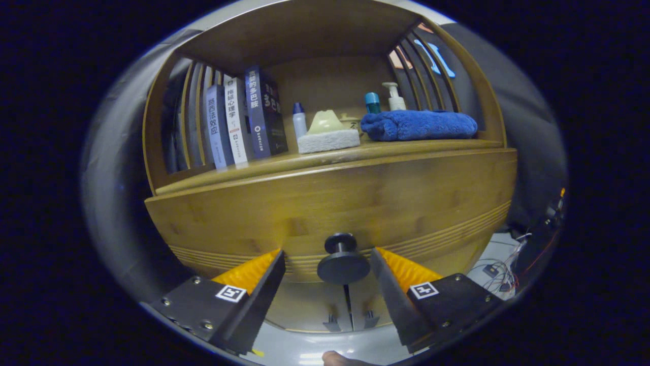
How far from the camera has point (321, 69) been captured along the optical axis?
0.40 meters

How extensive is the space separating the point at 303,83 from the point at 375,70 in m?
0.24

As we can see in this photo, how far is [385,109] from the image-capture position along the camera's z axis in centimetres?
43.4

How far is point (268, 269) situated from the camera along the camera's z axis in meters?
0.10

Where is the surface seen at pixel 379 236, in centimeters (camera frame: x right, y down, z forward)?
(4.6, 4.8, 14.2)

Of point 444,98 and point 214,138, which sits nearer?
point 444,98

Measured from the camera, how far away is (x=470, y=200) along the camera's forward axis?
0.14 meters

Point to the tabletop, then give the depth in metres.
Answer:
[406,147], 0.128 metres

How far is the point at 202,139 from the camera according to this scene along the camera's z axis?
0.27m

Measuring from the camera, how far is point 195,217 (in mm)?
136

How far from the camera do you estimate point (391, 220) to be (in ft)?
0.45

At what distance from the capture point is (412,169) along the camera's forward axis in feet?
0.41

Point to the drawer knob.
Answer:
(343,259)

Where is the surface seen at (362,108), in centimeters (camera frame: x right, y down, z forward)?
(10.2, -28.1, 43.7)

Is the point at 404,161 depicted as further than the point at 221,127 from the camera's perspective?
No

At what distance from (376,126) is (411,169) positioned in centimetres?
15.3

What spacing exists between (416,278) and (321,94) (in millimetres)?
528

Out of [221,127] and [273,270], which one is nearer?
[273,270]

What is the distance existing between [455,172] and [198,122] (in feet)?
1.50
